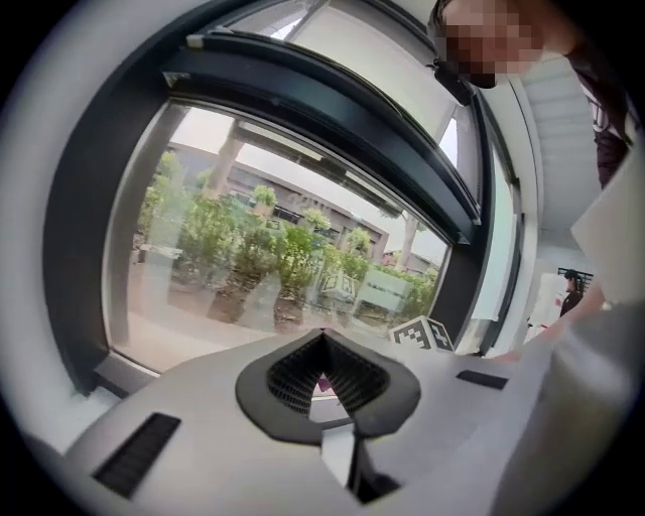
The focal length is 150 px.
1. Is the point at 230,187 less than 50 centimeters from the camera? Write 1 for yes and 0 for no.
1
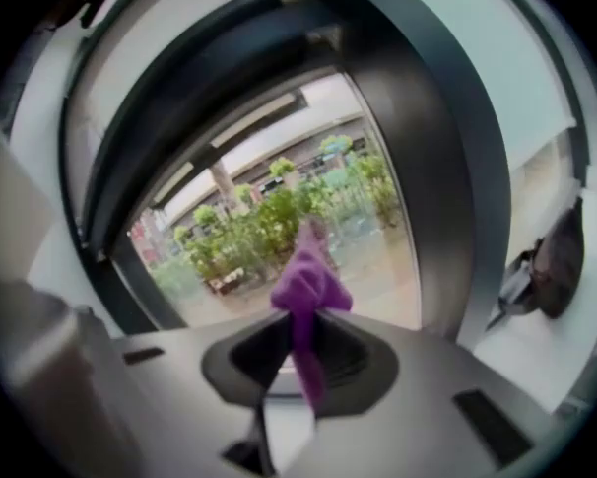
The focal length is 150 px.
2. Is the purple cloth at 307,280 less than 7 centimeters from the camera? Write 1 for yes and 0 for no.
0
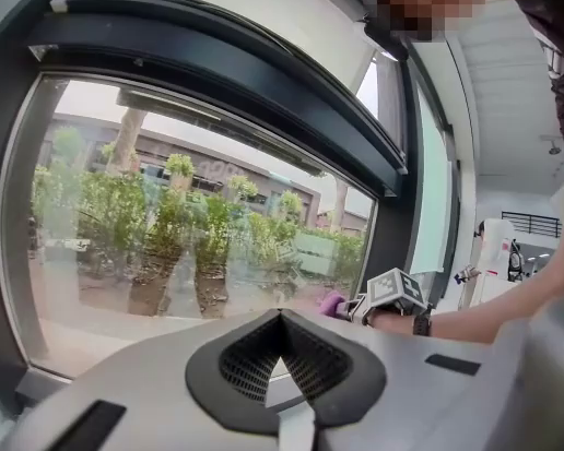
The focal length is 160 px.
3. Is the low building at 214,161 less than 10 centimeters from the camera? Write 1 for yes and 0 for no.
0
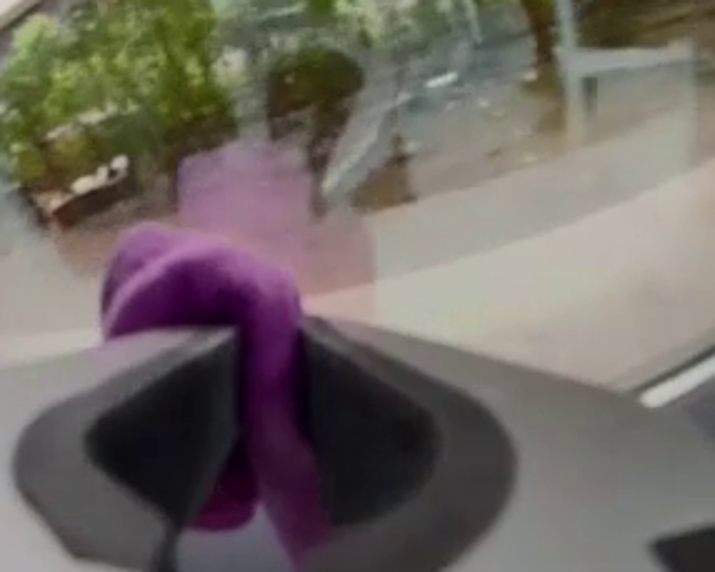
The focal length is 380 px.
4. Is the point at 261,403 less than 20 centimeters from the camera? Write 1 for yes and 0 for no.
1
